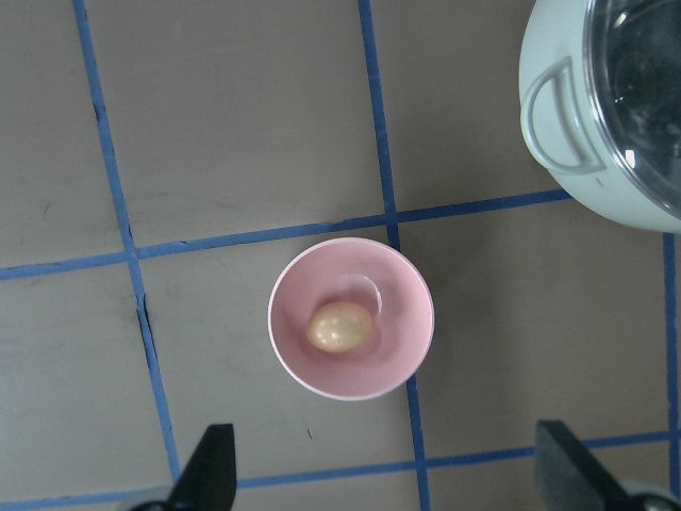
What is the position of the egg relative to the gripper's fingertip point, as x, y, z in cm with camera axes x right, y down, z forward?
-1.4, 0.2, 25.8

